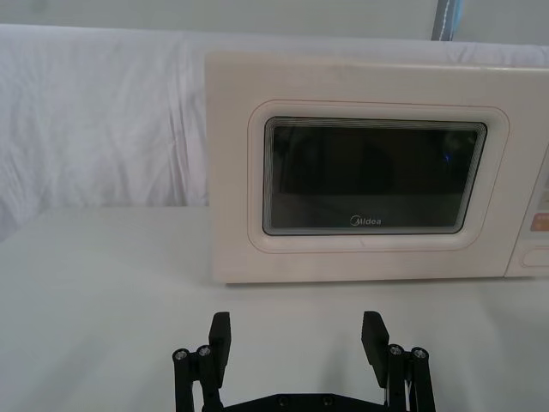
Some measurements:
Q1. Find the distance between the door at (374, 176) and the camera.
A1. It's about 13.8 in away.

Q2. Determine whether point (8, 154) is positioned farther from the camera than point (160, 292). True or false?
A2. true

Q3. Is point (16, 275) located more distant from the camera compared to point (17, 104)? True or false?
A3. false

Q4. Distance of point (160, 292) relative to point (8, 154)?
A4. That's roughly 18.8 in.

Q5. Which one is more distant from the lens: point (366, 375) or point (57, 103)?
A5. It's point (57, 103).

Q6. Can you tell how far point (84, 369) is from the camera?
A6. It's roughly 11.8 in from the lens.

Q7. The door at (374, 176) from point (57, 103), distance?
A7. About 22.8 in.

